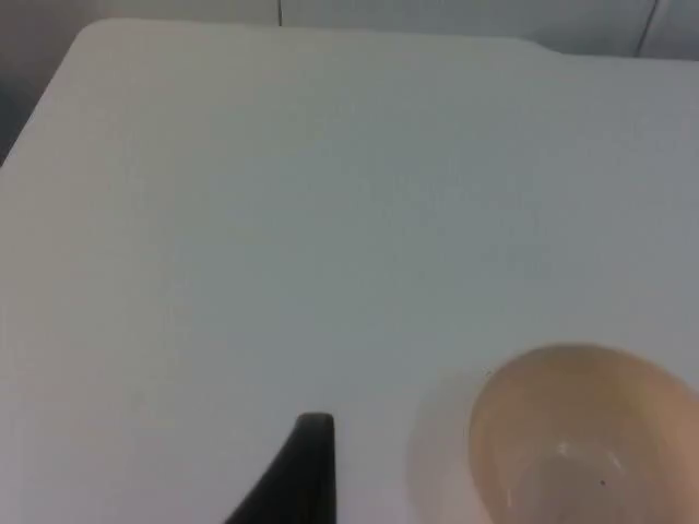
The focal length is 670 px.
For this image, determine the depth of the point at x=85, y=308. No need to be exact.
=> Around 477 millimeters.
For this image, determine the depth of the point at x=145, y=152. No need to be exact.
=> Around 592 millimeters.
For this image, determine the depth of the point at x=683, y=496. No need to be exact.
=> Around 396 millimeters.
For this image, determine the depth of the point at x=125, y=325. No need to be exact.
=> Around 468 millimeters.
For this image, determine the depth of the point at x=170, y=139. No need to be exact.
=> Around 605 millimeters.
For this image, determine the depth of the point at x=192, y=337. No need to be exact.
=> Around 464 millimeters.
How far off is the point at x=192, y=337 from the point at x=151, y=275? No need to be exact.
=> roughly 68 millimeters
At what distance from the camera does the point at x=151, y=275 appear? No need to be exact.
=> It's about 499 millimeters away.
